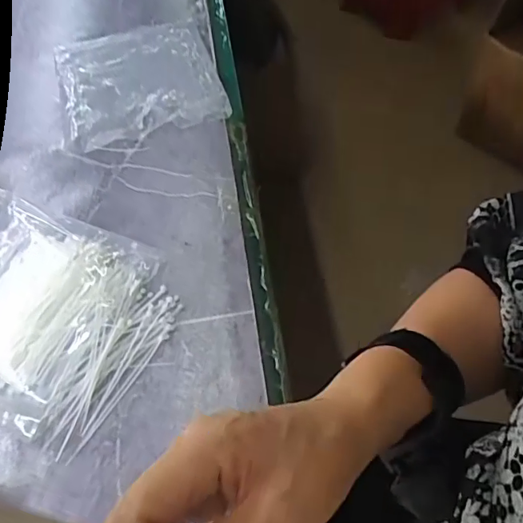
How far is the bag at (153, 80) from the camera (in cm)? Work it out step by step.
Endpoints: (63, 104), (215, 68)
Actual size ≈ 20.4 cm
Apparent size = √((215 - 63)² + (104 - 68)²) = 156 px
Focal length ≈ 500 px
Depth = focal length × actual size / apparent size = 500 × 20.4 / 156 = 65.4 cm
